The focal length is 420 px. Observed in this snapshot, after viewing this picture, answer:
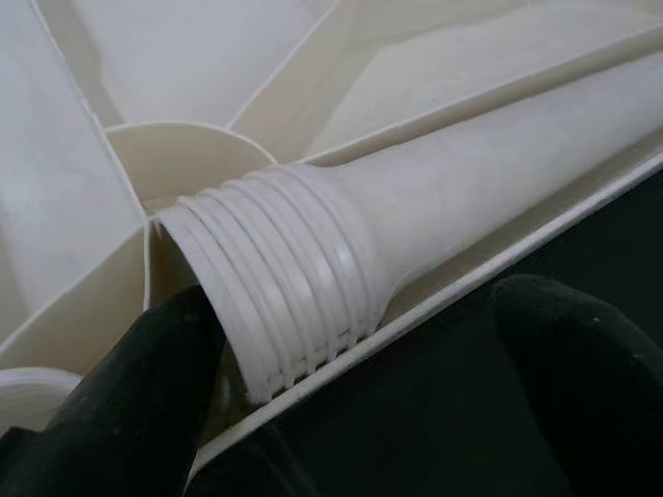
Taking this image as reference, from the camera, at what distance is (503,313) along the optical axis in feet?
0.309

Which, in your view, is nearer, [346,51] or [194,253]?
[194,253]

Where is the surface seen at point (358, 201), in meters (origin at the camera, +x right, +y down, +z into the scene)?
(0.006, -0.012, 0.101)

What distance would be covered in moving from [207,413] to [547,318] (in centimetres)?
6.6

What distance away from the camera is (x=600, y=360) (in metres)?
0.066

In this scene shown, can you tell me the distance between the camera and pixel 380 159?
115mm

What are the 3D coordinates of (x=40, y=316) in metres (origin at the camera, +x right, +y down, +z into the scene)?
(-0.057, 0.013, 0.082)

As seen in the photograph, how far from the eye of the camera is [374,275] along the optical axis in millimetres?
96

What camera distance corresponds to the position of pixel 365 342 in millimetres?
103

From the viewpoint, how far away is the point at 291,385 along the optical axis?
0.091 metres

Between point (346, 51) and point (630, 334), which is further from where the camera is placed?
point (346, 51)

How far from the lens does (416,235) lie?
0.349 ft

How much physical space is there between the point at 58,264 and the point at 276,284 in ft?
0.234

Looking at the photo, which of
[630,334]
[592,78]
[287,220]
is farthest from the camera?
[592,78]

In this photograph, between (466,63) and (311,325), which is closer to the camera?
(311,325)

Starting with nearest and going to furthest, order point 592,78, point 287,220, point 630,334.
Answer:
point 630,334, point 287,220, point 592,78

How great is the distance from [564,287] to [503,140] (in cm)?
6.0

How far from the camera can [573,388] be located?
0.231 feet

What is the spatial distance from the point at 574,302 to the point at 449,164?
5.4 centimetres

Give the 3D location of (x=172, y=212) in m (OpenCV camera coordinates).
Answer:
(-0.034, -0.008, 0.089)

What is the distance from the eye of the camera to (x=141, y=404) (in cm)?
6.2

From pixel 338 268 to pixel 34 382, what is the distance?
0.194 ft
